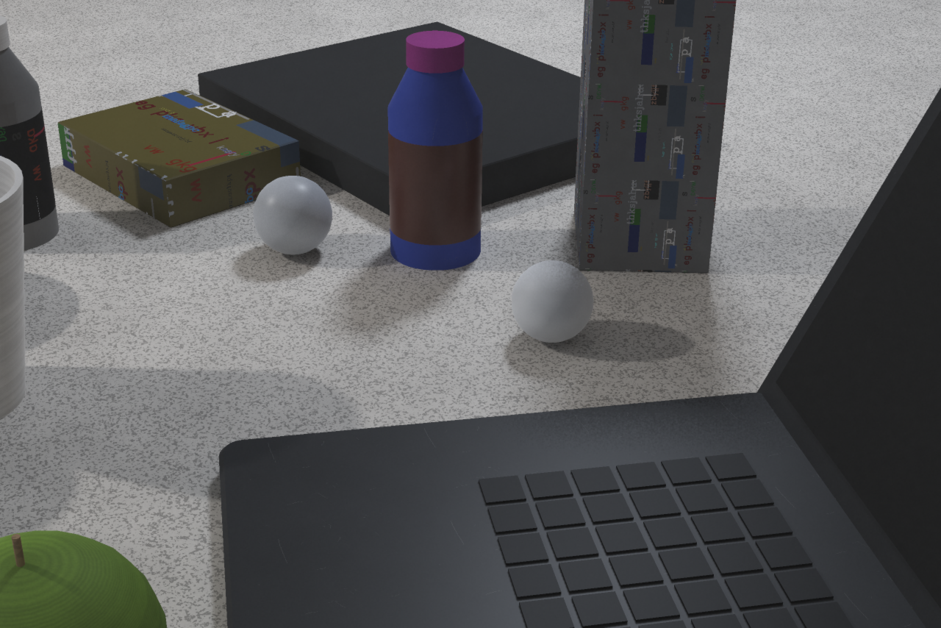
Taking the spot at column 783, row 454 as the reference, the box at column 177, row 155 is farther away by nine inches.
Taking the spot at column 116, row 596 as the reference, the spot at column 226, row 468 is farther away by six inches.
Taking the spot at column 38, row 565 as the reference, the spot at column 695, row 400 is farther away by eight inches.
The ball at column 552, row 301 and the bottle at column 435, row 157 are four inches apart.
The range from the camera to the ball at column 552, row 301 is twenty-six inches.
The bottle at column 435, row 157 lies at roughly twenty-eight inches from the camera.
